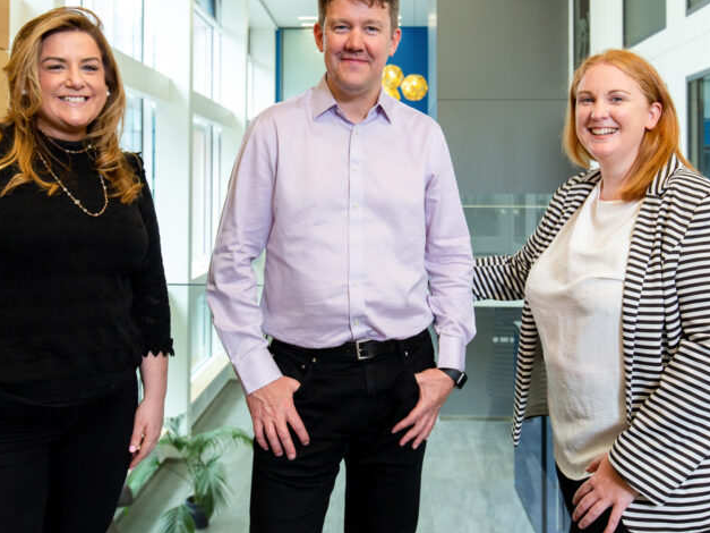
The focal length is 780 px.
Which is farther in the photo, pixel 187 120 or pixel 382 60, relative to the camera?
pixel 187 120

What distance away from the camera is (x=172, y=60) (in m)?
7.83

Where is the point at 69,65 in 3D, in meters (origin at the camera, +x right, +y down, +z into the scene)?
(-0.51, -0.36, 1.38)

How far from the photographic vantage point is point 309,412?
1.52m

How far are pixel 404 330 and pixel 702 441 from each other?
0.57 m

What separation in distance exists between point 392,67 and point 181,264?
12.0ft

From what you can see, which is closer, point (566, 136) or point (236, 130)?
point (566, 136)

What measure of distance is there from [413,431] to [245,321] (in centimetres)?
40

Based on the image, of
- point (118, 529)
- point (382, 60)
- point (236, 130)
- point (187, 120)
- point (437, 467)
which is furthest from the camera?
point (236, 130)

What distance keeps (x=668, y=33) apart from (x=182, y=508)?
5483 millimetres

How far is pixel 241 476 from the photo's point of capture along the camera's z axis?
2.47m

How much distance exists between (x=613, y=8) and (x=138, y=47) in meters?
4.69

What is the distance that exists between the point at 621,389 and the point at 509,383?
2.58ft

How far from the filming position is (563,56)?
897 centimetres

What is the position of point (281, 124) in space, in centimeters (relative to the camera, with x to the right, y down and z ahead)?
(-15, -29, 157)

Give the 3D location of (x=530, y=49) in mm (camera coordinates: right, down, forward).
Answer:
(2000, -2480, 8989)

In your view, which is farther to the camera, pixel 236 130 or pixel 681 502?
pixel 236 130

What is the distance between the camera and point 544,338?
4.84 ft

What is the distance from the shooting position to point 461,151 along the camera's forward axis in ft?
29.3

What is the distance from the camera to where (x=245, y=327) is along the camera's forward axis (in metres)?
1.51

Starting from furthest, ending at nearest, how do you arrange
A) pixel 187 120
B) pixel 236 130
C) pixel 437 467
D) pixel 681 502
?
pixel 236 130 > pixel 187 120 > pixel 437 467 > pixel 681 502

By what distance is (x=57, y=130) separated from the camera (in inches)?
56.2

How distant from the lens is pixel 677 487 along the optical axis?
1267 millimetres
